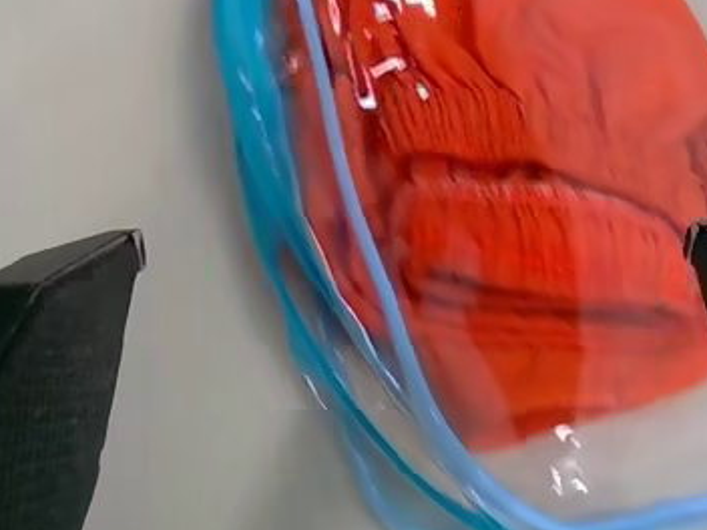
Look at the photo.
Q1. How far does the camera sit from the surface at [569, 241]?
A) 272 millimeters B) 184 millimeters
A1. B

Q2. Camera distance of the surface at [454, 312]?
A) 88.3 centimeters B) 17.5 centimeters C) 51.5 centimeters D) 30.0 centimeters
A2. B

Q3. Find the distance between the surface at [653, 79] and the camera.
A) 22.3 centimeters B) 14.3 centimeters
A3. A

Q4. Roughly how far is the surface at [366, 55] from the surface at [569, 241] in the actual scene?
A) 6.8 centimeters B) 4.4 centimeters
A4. A

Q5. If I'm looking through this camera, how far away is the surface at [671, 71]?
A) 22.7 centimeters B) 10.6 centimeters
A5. A

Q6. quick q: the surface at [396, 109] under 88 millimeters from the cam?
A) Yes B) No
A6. B

